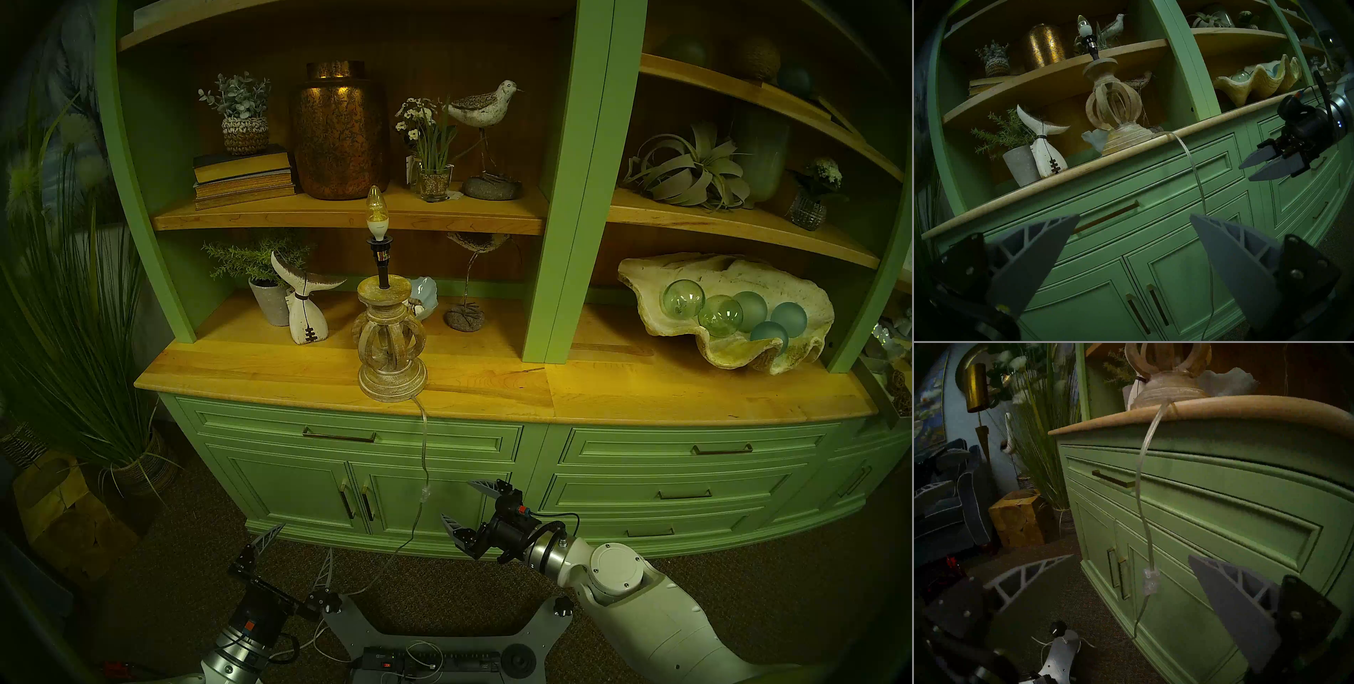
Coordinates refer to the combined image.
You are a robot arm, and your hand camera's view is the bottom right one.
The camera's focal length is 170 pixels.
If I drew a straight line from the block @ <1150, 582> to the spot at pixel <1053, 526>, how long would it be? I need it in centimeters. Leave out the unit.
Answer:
128.3
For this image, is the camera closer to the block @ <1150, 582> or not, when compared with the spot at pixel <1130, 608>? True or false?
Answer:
True
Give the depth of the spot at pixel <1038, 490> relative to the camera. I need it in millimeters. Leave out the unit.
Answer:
1293
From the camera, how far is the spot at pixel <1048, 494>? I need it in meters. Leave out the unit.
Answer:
1.236
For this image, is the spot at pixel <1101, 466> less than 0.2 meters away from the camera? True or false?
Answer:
False
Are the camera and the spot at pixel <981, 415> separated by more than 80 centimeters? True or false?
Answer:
True
